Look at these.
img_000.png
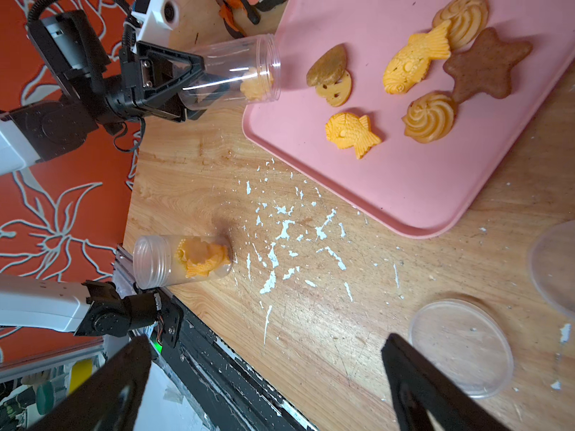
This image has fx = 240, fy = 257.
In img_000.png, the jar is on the left.
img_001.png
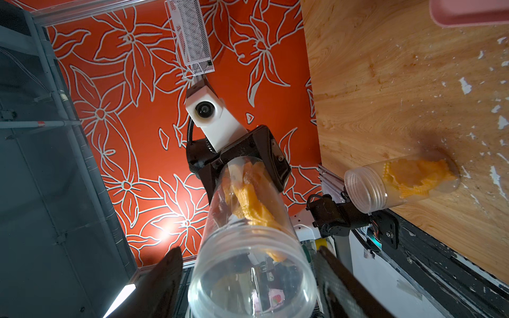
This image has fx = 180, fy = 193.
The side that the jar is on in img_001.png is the right.
